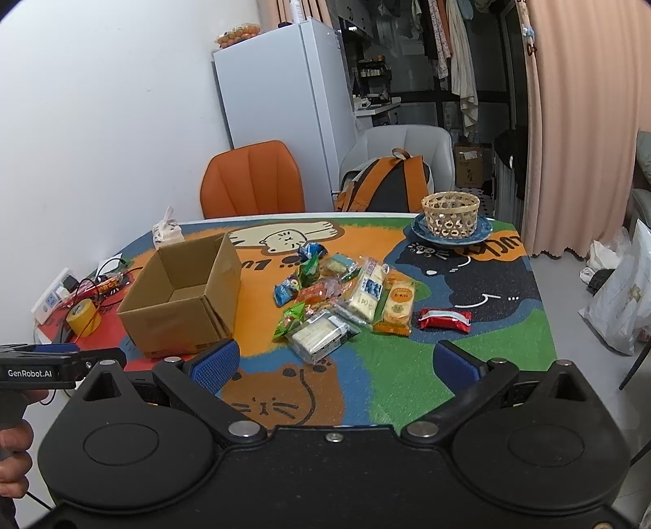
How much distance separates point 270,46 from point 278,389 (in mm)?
1356

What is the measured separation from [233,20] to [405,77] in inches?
86.14

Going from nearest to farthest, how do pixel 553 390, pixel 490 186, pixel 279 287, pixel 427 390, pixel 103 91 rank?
pixel 553 390 → pixel 427 390 → pixel 279 287 → pixel 103 91 → pixel 490 186

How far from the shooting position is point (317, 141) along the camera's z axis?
1.277m

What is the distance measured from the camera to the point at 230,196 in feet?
4.316

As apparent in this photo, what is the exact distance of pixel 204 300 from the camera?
361mm

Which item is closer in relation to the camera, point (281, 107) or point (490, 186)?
point (281, 107)

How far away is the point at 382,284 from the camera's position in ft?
1.486

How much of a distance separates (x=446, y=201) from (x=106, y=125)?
3.656 feet

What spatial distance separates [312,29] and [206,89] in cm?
57.9

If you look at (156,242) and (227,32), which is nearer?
(156,242)

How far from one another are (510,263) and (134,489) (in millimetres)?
562

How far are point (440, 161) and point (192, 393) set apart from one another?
1.016m

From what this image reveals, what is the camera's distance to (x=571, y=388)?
6.5 cm

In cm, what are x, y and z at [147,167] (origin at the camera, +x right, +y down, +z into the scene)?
(-72.7, -39.1, 97.3)

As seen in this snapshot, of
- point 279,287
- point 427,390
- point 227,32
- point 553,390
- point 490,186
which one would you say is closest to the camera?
point 553,390

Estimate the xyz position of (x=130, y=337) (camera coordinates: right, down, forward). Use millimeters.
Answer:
(-304, 103, 373)

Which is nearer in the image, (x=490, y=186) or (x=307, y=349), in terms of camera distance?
(x=307, y=349)

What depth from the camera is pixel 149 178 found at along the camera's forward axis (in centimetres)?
99.0

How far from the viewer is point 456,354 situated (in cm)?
10.5

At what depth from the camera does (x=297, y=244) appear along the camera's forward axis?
659mm

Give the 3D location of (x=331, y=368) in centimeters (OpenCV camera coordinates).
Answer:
(-0.3, 12.2, 35.8)

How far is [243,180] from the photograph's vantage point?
1315mm
